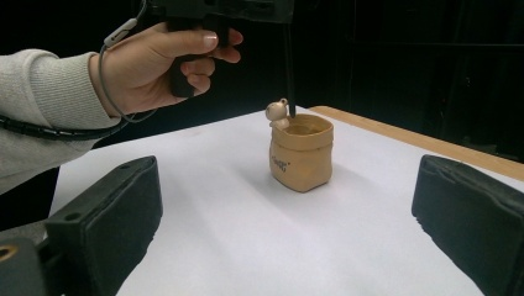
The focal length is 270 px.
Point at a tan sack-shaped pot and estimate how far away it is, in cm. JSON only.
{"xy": [300, 148], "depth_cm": 30.5}
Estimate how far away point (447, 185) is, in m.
0.08
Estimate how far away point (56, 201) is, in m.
0.34
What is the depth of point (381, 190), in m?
0.33
